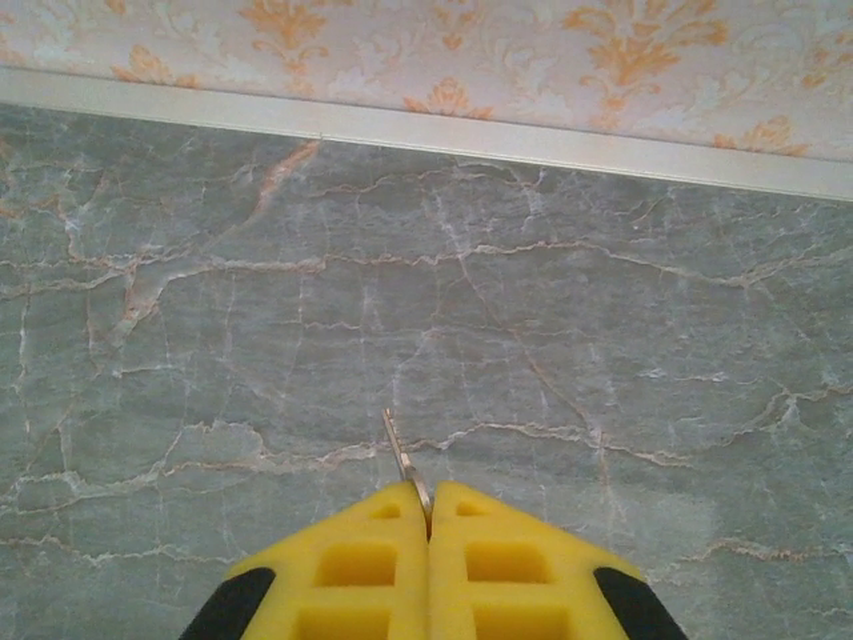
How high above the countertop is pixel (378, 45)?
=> 1.6cm
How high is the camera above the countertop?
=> 17.2cm
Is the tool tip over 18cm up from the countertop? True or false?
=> false
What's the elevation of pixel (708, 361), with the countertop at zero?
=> 0.0cm
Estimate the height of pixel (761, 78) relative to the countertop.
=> 2.1cm
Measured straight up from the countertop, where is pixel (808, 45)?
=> 3.6cm
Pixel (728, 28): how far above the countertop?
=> 3.9cm
